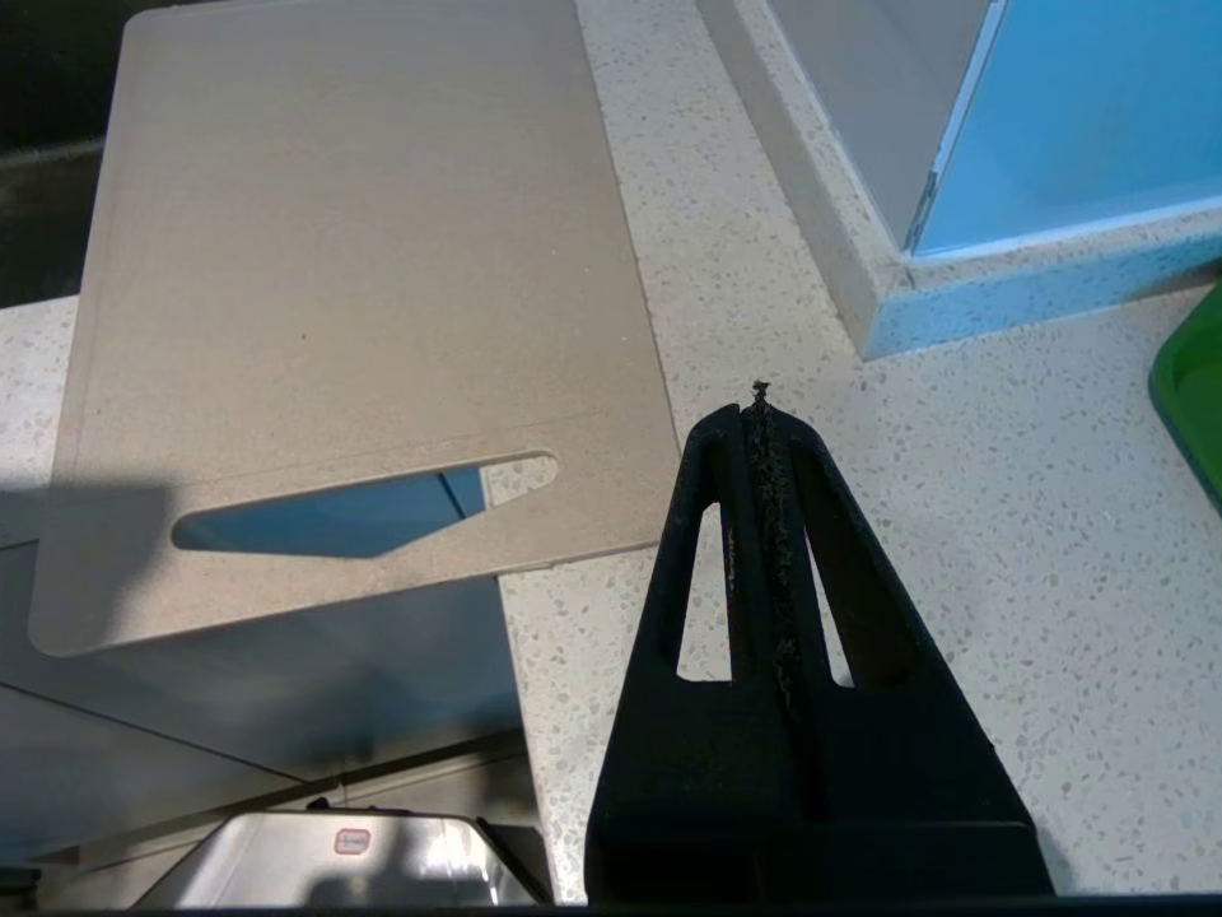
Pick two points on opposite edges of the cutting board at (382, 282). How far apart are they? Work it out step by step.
Physical size ≈ 25.2 cm
Endpoints: (74, 340), (628, 236)
Size in pixels = √((628 - 74)² + (340 - 236)²) = 564 px
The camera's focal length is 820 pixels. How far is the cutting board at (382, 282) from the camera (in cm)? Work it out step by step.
Distance from the camera = focal length × physical size / size in pixels = 820 × 25.2 / 564 = 36.6 cm
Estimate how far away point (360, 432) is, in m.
0.340
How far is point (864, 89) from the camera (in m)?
0.326
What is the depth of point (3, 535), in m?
0.348
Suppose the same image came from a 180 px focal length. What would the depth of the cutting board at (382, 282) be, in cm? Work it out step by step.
Distance from the camera = focal length × physical size / size in pixels = 180 × 25.2 / 564 = 8.0 cm
